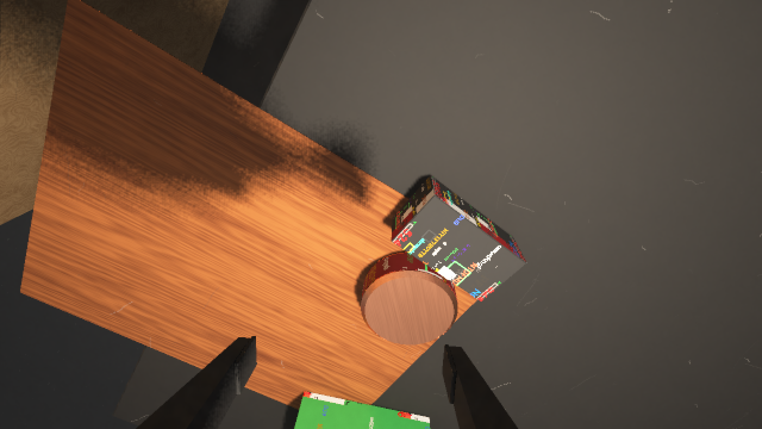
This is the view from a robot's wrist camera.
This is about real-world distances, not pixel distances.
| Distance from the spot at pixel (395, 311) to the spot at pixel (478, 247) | 0.093 metres |
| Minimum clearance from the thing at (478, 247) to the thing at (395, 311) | 0.007 metres |
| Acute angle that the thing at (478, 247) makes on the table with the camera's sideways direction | 37 degrees |
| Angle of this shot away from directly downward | 28 degrees |
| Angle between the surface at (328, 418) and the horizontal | 90 degrees |
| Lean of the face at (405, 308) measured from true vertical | 90 degrees |
